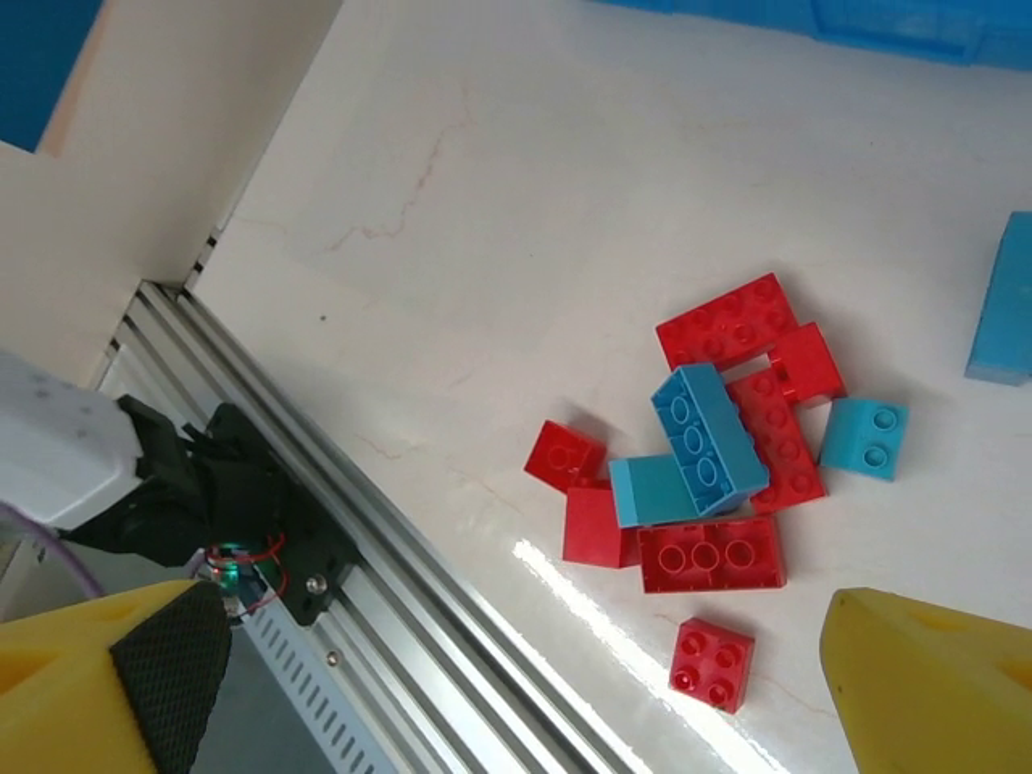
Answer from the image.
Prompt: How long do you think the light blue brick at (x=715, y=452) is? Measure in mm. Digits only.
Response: 66

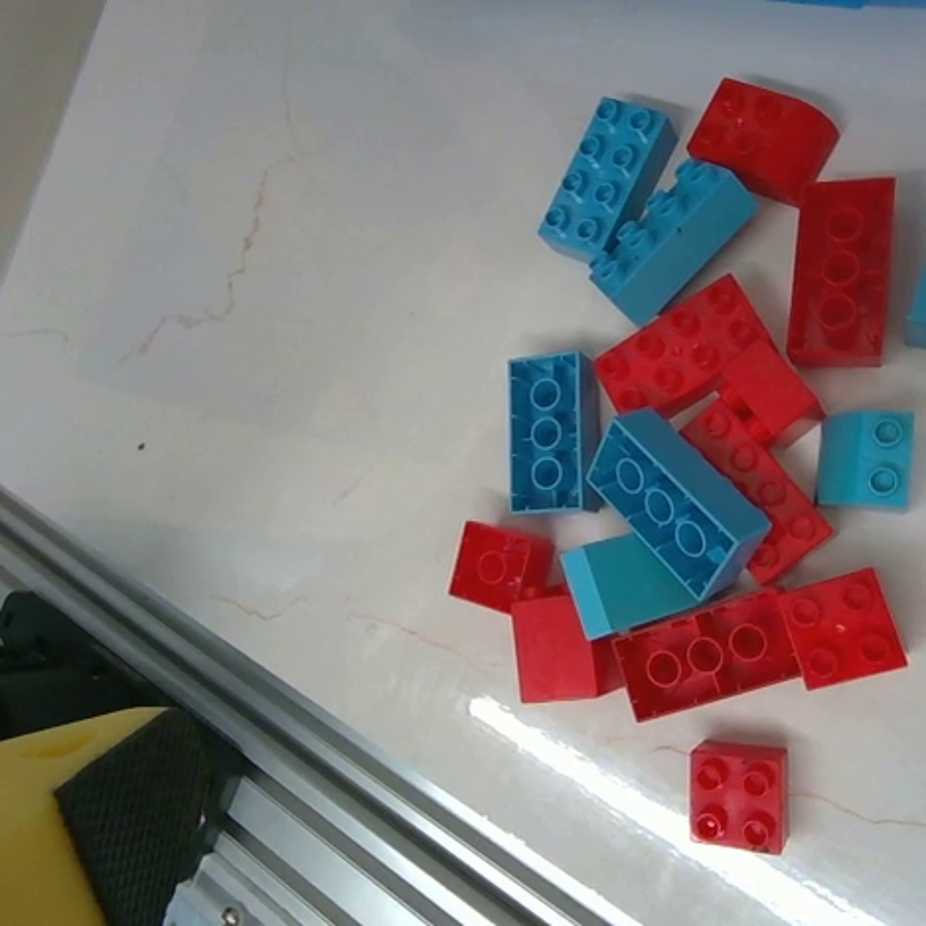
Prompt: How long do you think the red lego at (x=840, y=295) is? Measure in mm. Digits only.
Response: 66

